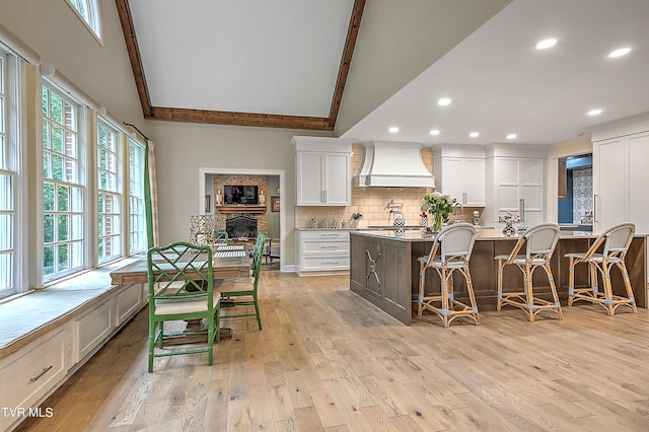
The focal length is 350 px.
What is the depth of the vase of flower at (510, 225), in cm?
434.2
